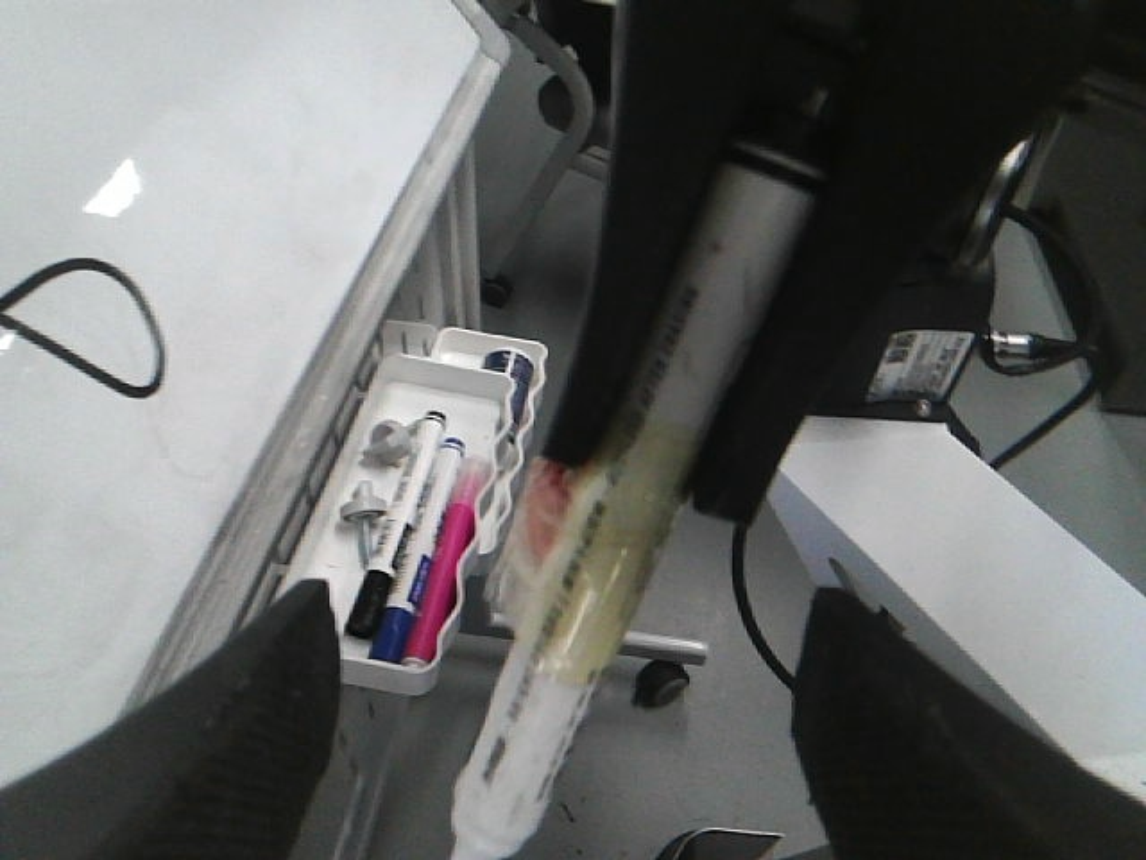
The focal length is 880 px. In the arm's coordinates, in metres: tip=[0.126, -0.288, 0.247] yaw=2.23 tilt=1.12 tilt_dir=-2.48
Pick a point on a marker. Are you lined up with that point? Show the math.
Marker: pixel (582, 647)
Spot straight below the gripper: (566, 757)
Error right in the picture ≈ 0.003 m
Error up in the picture ≈ 0.012 m
Picture right, in the arm's axes = (cos(yaw), sin(yaw)) = (cos(2.23), sin(2.23)) = (-0.612, 0.790)
Picture up, in the arm's axes = (-sin(yaw), cos(yaw)) = (-0.790, -0.612)
Move = error right × picture right + error up × picture up = 0.003 × (-0.612, 0.790) + 0.012 × (-0.790, -0.612) = (-0.011, -0.005) m
Goal = tip + move = (0.126, -0.288) + (-0.011, -0.005) = (0.115, -0.293) m
Length of the move = √((-0.011)² + (-0.005)²) = 0.012 m
Lined up (within 0.02 m)? 0.012 < 0.02, so yes
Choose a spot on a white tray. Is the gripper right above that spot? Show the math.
White tray: pixel (409, 676)
Spot straight below the gripper: (566, 757)
Error right in the picture ≈ -0.070 m
Error up in the picture ≈ 0.134 m
Picture right, in the arm's axes = (cos(yaw), sin(yaw)) = (cos(2.23), sin(2.23)) = (-0.612, 0.790)
Picture up, in the arm's axes = (-sin(yaw), cos(yaw)) = (-0.790, -0.612)
Move = error right × picture right + error up × picture up = -0.070 × (-0.612, 0.790) + 0.134 × (-0.790, -0.612) = (-0.063, -0.137) m
Goal = tip + move = (0.126, -0.288) + (-0.063, -0.137) = (0.063, -0.425) m
Length of the move = √((-0.063)² + (-0.137)²) = 0.151 m
Lined up (within 0.02 m)? 0.151 ≥ 0.02, so no
